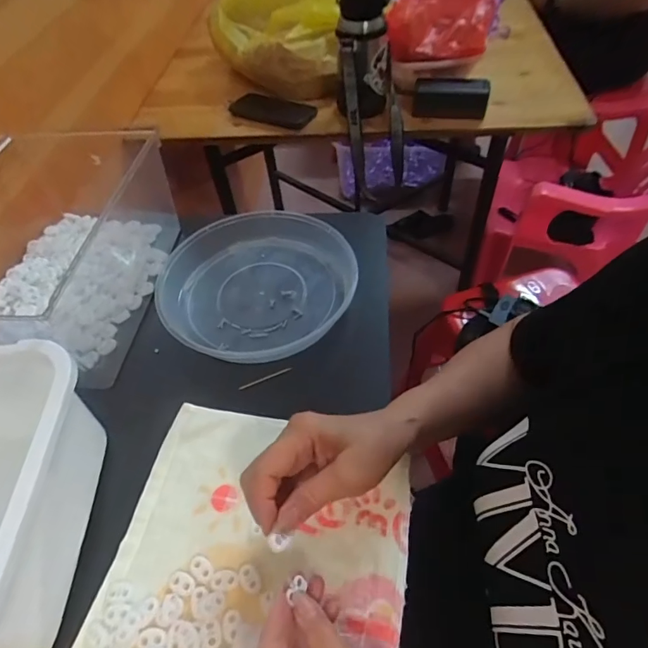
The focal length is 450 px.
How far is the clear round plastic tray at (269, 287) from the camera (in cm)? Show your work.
Edges: (154, 287), (356, 287)
True size ≈ 24.8 cm
Size in the image = 356 - 154 = 202 px
Distance = focal length · true size / size in the image = 450 · 24.8 / 202 = 55.2 cm
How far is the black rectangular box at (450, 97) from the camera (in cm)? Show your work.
Edges: (412, 96), (489, 99)
True size ≈ 13.9 cm
Size in the image = √((489 - 412)² + (99 - 96)²) = 77 px
Distance = focal length · true size / size in the image = 450 · 13.9 / 77 = 81.2 cm
